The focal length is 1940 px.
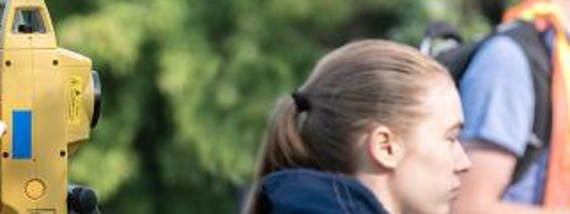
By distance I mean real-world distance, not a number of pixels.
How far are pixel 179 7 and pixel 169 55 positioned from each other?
0.46 meters

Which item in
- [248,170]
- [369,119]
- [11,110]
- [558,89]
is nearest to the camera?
[11,110]

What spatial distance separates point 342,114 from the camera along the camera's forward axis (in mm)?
3413

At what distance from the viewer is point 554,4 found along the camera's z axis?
4446mm

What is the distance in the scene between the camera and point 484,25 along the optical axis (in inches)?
678

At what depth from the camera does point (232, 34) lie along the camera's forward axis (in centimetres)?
1882

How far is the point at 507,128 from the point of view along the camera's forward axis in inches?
164

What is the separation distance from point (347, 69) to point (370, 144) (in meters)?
0.14

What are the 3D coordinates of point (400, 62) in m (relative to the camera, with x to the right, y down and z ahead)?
(0.20, -0.08, 3.41)

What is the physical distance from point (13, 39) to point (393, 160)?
888 mm

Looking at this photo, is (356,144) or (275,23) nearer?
(356,144)

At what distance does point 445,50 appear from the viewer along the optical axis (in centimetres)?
440

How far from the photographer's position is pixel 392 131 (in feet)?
11.1

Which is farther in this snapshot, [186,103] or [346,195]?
[186,103]

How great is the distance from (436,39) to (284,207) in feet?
4.43

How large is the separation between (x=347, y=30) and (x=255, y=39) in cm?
197

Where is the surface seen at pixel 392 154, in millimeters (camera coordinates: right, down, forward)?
(185, 83, 3380)

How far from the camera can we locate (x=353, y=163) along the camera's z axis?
11.2 ft

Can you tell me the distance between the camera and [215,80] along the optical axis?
60.7 ft

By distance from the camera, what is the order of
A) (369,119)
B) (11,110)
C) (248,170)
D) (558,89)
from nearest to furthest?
(11,110)
(369,119)
(558,89)
(248,170)

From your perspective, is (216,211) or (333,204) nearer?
(333,204)

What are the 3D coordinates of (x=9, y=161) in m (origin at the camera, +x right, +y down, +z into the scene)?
(-0.38, 0.08, 2.70)

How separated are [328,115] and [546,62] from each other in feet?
3.29
